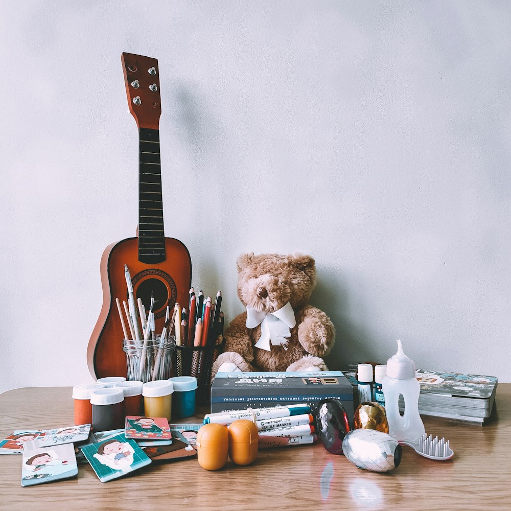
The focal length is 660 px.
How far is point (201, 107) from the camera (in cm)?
118.8
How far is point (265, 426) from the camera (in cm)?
84.9
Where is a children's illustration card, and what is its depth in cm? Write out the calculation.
Pixel: (115, 457)
Opposite edges: (87, 459), (147, 456)
Size in the image = √((147 − 87)² + (459 − 456)²) = 60 px
Actual size ≈ 7.4 cm
Distance from the camera = focal length × actual size ÷ size in the image = 660 × 7.4 ÷ 60 = 81.4 cm
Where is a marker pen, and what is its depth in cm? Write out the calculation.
Pixel: (256, 413)
Opposite edges: (204, 419), (309, 409)
Size in the image = √((309 − 204)² + (419 − 409)²) = 105 px
Actual size ≈ 13.8 cm
Distance from the camera = focal length × actual size ÷ size in the image = 660 × 13.8 ÷ 105 = 86.7 cm
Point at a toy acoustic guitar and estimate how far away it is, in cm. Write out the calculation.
Pixel: (151, 239)
Opposite edges: (125, 375), (156, 61)
Size in the image = √((156 − 125)² + (375 − 61)²) = 316 px
Actual size ≈ 52.3 cm
Distance from the camera = focal length × actual size ÷ size in the image = 660 × 52.3 ÷ 316 = 109.2 cm
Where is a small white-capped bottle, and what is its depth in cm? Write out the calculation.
Pixel: (409, 394)
Opposite edges: (398, 340), (406, 439)
Size in the image = √((406 − 398)² + (439 − 340)²) = 99 px
Actual size ≈ 13.2 cm
Distance from the camera = focal length × actual size ÷ size in the image = 660 × 13.2 ÷ 99 = 88.0 cm
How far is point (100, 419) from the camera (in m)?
0.890
